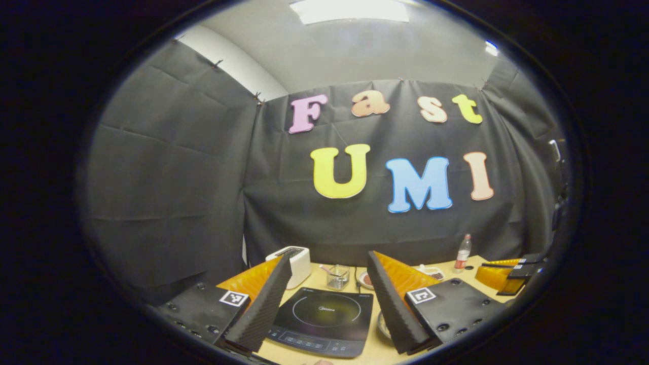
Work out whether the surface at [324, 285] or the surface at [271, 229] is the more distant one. the surface at [271, 229]
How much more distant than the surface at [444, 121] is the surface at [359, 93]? ~227 mm
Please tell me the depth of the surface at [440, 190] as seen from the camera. ~745 mm
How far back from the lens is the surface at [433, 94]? ~822 mm
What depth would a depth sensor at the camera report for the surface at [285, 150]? ~1080 mm
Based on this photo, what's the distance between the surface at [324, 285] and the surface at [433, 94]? ~1555 mm
